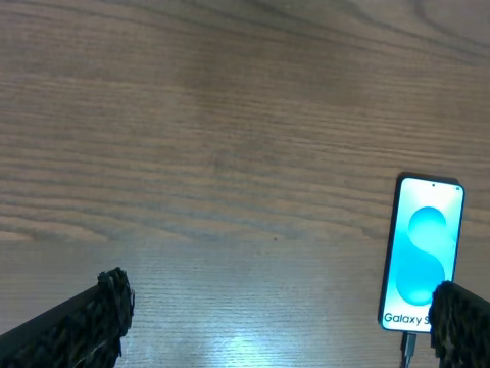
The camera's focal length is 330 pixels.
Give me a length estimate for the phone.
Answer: 6.3 inches.
